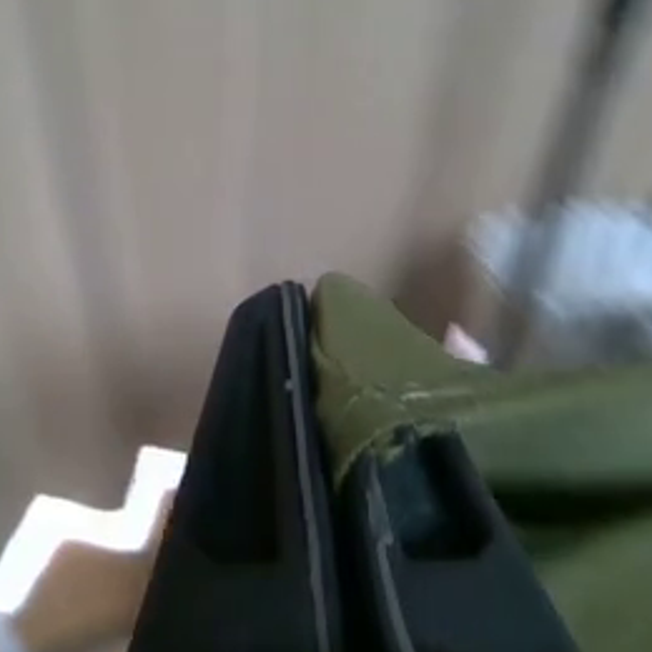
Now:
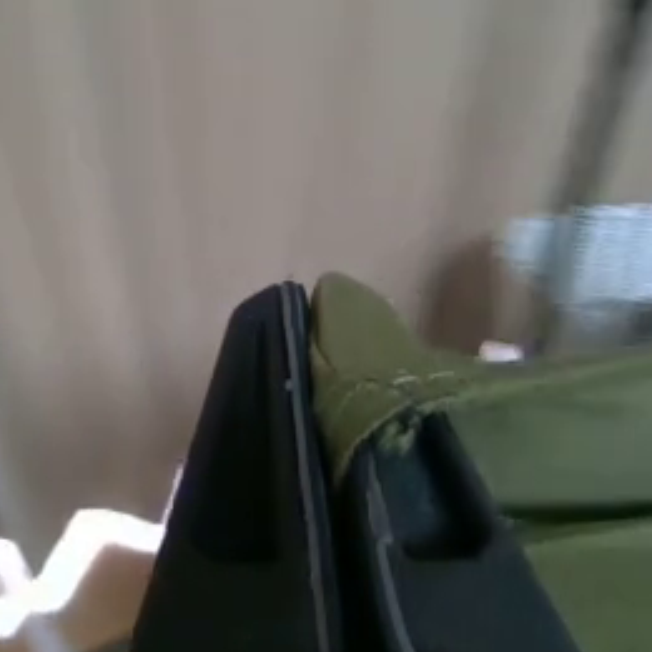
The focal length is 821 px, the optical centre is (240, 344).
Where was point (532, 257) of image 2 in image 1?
[503, 251]
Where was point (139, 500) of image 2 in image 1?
[99, 485]
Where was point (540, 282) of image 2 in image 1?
[511, 275]
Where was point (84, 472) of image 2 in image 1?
[39, 458]
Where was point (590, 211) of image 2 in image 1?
[564, 209]
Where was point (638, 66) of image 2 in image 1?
[614, 68]
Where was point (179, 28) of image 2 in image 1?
[139, 20]
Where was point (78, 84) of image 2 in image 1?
[31, 76]
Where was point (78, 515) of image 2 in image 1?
[36, 504]
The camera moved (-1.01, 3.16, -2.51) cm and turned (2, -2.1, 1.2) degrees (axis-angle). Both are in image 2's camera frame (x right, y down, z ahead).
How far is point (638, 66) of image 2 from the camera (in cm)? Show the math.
Match in image 1: (614, 68)
Lens distortion: small
With the camera's turn undone = (614, 68) rotated by (-2, 2.1, -1.2) degrees = (641, 87)
Shift in y = 87 - 66 = 21 px
Pixels from centre = 87 - 344 = -257 px
Depth = (focal length * move down - pixels from centre * move ahead) / shift = (821 * 3.16 - (-257) * (-2.51)) / 21 = (2594.36 - 645.07) / 21 = 1949.29 / 21 = 92.8 cm
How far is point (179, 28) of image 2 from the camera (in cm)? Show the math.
Match in image 1: (139, 20)
Lens distortion: small
With the camera's turn undone = (139, 20) rotated by (-2, 2.1, -1.2) degrees = (164, 56)
Shift in y = 56 - 28 = 28 px
Pixels from centre = 56 - 344 = -288 px
Depth = (focal length * move down - pixels from centre * move ahead) / shift = (821 * 3.16 - (-288) * (-2.51)) / 28 = (2594.36 - 722.88) / 28 = 1871.48 / 28 = 66.8 cm
